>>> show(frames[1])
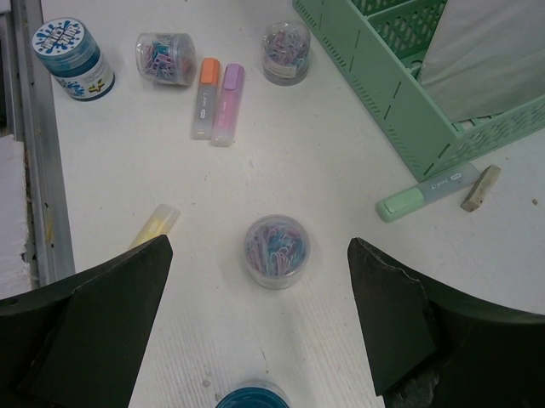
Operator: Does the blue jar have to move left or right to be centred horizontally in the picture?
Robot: right
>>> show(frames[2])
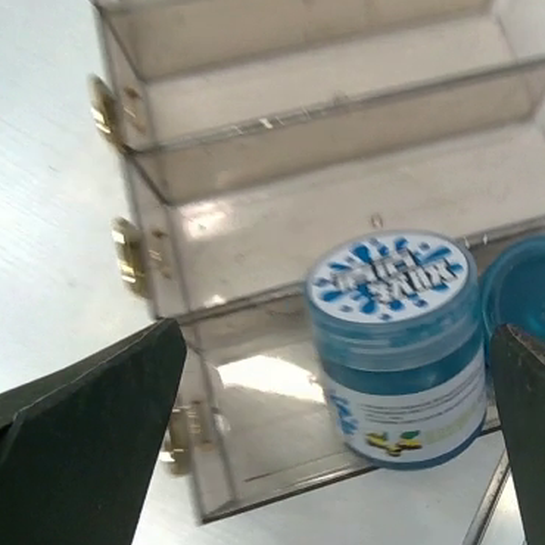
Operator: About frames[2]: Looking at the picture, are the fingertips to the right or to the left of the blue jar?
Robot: left
